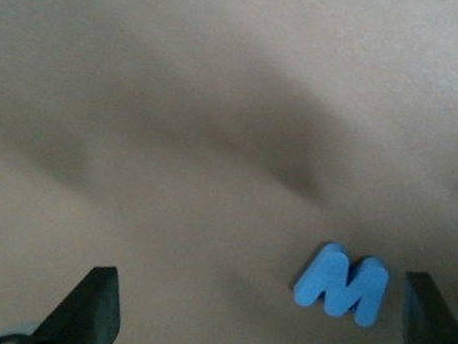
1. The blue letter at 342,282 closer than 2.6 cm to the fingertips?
Nope
